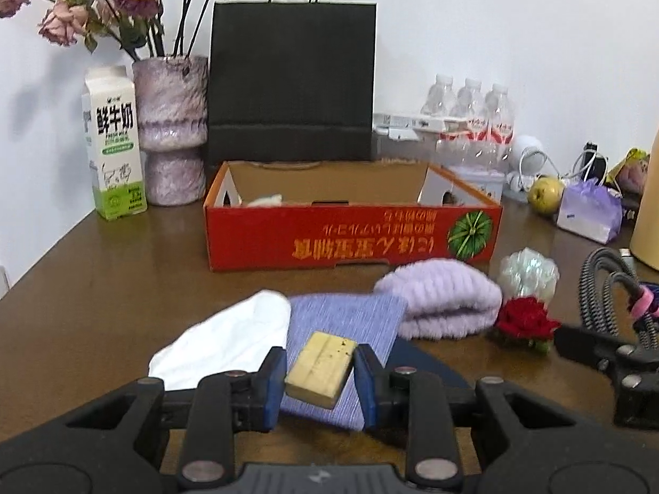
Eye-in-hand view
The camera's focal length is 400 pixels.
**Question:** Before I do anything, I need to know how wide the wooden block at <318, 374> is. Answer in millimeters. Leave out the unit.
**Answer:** 20

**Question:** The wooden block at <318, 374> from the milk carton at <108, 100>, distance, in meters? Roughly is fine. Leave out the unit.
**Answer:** 0.54

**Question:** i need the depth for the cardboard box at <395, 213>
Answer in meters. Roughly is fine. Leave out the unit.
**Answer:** 0.40

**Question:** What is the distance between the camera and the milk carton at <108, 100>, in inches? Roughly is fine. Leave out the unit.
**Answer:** 19

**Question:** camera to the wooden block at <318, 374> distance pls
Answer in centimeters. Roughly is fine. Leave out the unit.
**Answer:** 14

